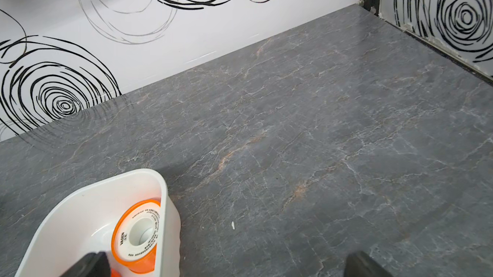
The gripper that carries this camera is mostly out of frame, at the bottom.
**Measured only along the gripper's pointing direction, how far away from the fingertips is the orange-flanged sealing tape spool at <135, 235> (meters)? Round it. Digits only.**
0.14

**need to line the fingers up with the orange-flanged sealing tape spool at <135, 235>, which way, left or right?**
left

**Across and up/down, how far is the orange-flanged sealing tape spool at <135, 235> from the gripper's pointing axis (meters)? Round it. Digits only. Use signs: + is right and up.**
-0.11, -0.15

